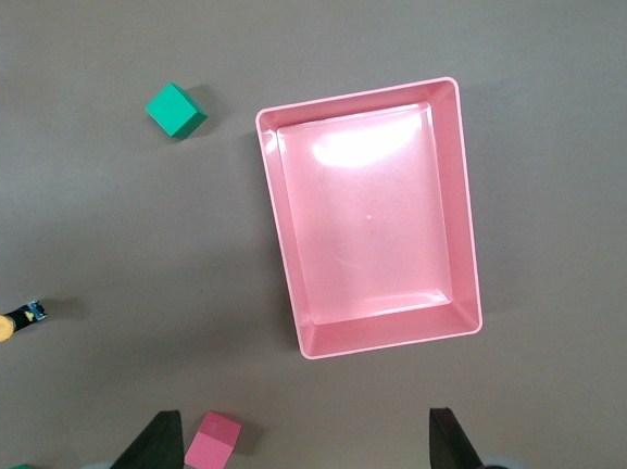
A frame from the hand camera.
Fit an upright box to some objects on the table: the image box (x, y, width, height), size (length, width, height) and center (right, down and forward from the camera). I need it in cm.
- green cube: [146, 83, 62, 56]; [5.3, 5.3, 5.1]; [-17.8, -16.3, 58.2] cm
- pink plastic tray: [256, 78, 225, 280]; [32.4, 24.8, 8.0]; [7.9, -1.6, 57.5] cm

